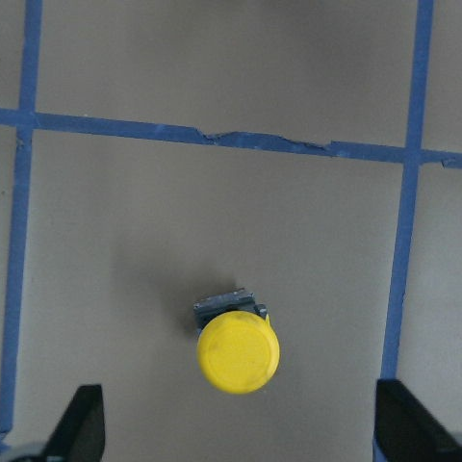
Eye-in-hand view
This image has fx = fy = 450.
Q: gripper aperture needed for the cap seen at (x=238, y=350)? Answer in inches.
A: 1.5in.
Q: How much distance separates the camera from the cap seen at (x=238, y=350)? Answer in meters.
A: 0.207m.
